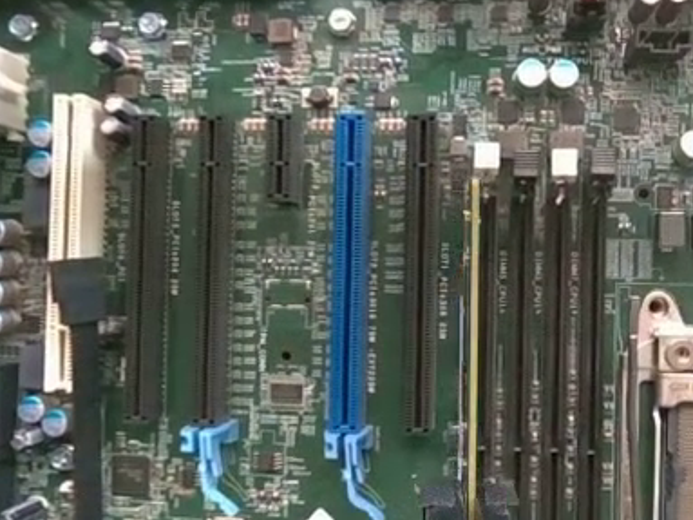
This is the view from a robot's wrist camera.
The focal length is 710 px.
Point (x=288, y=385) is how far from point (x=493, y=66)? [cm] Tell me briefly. Around 11.1 centimeters, point to point.
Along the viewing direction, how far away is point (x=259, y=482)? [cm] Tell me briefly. It's roughly 21.4 centimeters from the lens.
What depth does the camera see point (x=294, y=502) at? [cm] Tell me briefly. The depth is 21.2 centimeters.
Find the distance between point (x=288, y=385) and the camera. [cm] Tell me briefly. Roughly 21.3 centimeters from the viewpoint.
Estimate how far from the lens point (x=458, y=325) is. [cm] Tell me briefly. 20.4 centimeters or so.
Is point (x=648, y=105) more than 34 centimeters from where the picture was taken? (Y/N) N
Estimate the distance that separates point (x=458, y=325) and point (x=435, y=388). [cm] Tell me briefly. Roughly 1.9 centimeters.
